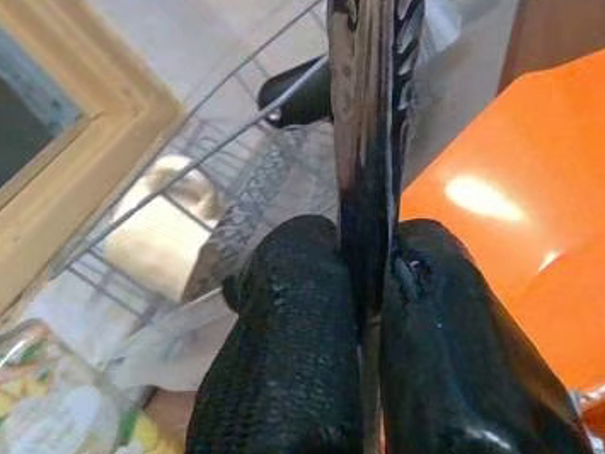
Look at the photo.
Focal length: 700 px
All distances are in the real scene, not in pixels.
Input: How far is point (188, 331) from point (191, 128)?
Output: 299 mm
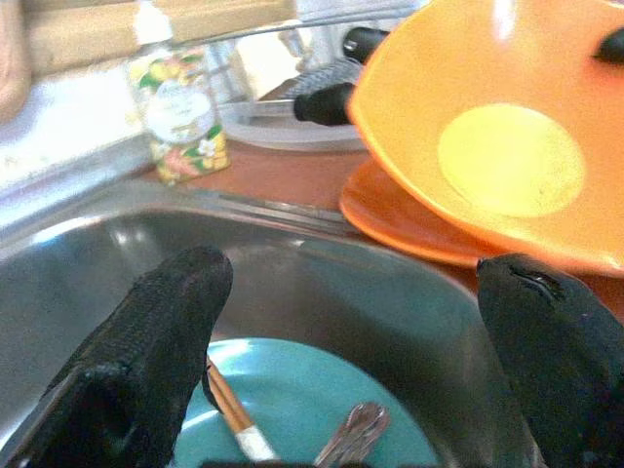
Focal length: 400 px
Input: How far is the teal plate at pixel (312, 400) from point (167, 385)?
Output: 226 mm
